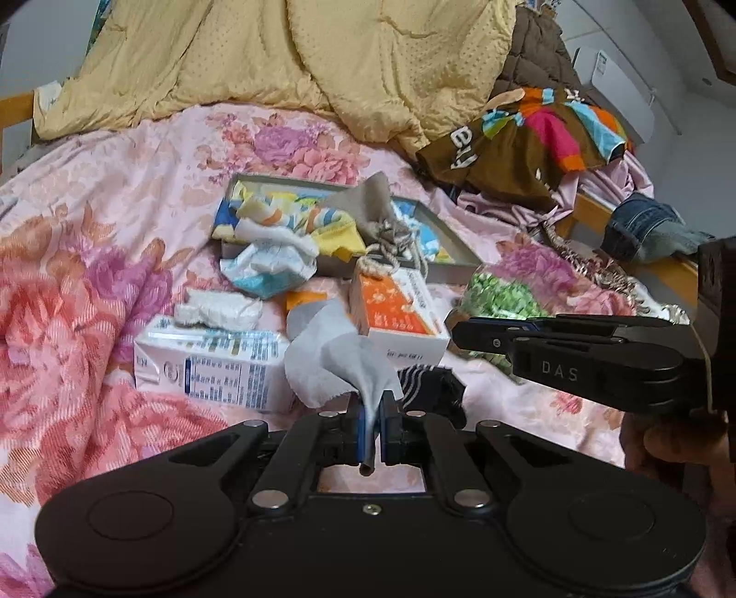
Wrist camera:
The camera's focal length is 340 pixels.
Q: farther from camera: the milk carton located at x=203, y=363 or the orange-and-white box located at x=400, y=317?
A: The orange-and-white box.
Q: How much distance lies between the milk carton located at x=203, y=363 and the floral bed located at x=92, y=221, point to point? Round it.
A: About 22 cm.
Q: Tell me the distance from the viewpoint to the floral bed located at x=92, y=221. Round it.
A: About 25 cm.
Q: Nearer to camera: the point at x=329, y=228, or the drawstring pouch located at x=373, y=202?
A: The point at x=329, y=228.
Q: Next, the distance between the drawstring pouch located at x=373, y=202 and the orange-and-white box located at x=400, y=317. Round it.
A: About 20 cm.
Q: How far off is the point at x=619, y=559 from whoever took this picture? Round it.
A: About 3 cm.
